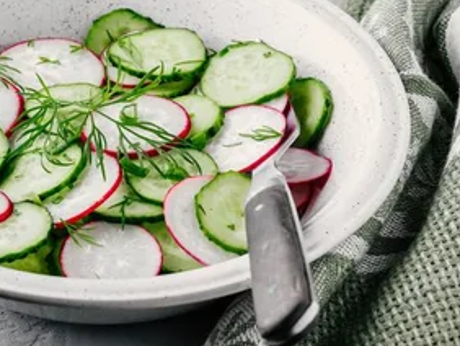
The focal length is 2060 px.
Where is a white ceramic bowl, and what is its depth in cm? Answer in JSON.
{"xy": [67, 7], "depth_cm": 79.9}
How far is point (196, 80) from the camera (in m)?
0.769
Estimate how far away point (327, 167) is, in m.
0.723
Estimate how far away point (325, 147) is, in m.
0.737
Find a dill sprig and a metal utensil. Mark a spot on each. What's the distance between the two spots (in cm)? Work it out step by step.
Dill sprig: at (82, 118), depth ≈ 73.7 cm
Metal utensil: at (278, 253), depth ≈ 63.5 cm
Gap in the image plane ≈ 7.0 cm
Depth gap = 73.7 - 63.5 = 10.2 cm
Distance = √(gap in the image plane² + depth gap²) = √(7.0² + 10.2²) = 12.4 cm
